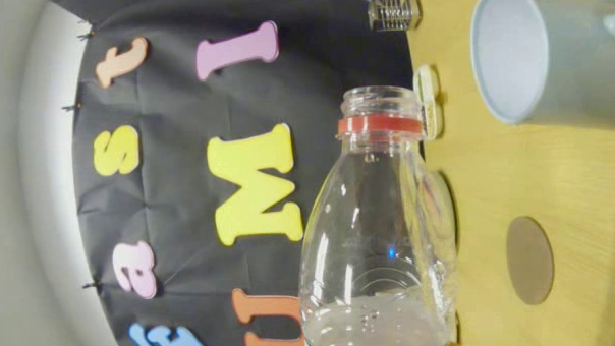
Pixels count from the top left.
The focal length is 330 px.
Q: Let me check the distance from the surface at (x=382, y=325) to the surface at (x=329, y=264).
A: ~2.9 centimeters
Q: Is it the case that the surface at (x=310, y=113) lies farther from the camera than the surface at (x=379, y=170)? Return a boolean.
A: True
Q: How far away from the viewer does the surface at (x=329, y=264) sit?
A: ~10.4 centimeters
